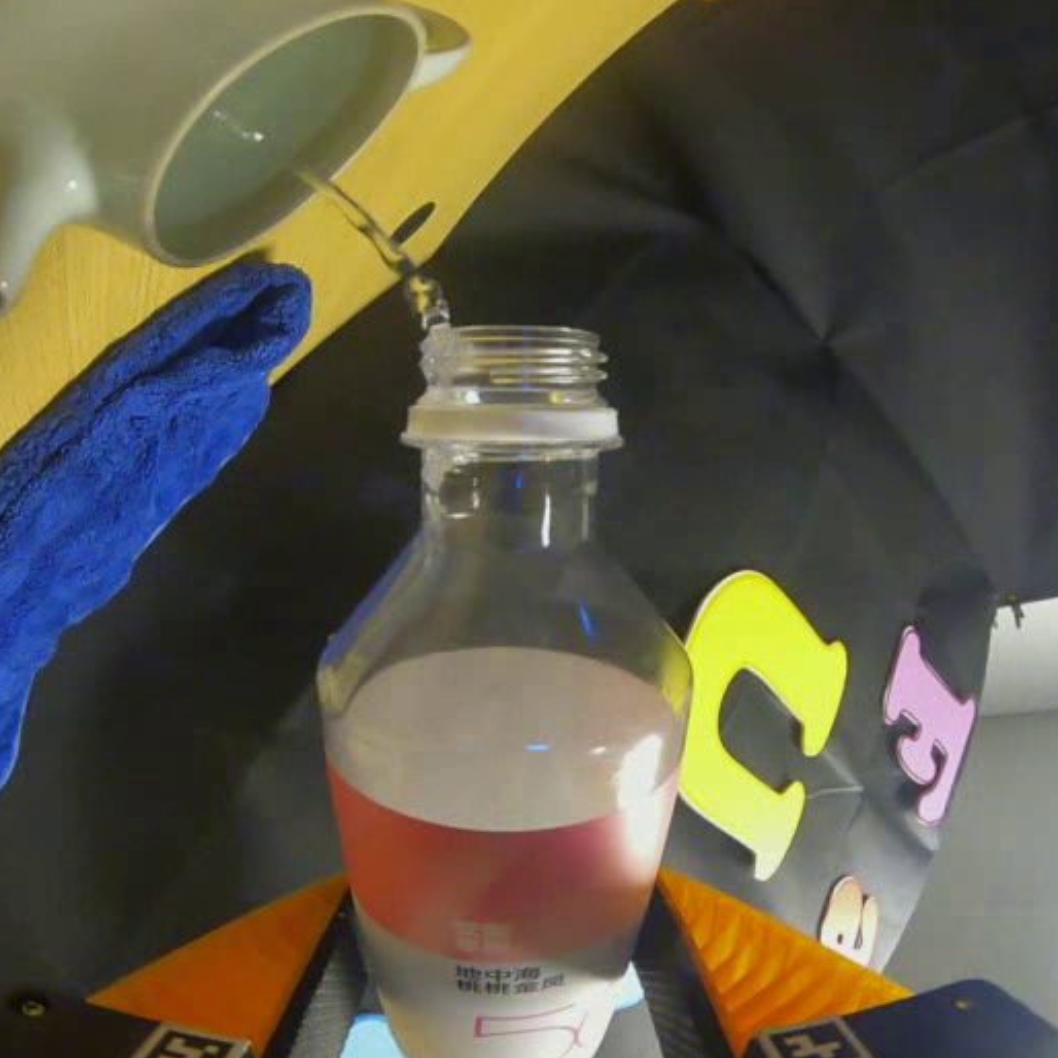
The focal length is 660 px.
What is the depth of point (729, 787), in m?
0.610
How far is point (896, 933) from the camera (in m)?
0.748
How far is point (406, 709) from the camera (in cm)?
8.0
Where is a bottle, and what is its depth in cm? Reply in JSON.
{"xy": [503, 676], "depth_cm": 8.0}
